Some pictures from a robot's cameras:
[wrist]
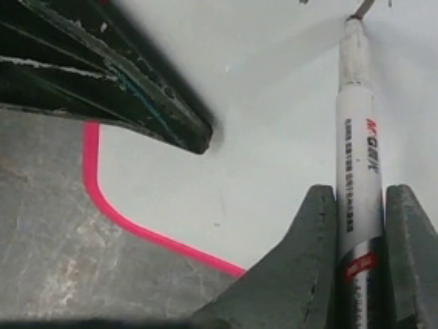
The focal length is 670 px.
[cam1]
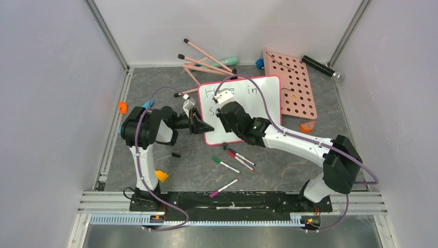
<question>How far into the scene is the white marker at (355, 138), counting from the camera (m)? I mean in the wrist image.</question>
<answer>The camera is 0.14 metres from the white marker at (355, 138).</answer>
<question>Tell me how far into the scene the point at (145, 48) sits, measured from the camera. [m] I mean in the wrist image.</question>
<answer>It's roughly 0.22 metres from the lens.</answer>
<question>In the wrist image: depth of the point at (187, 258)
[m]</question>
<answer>Looks like 0.31 metres.</answer>
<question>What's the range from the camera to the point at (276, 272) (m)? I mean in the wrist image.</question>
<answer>Depth: 0.09 metres.</answer>
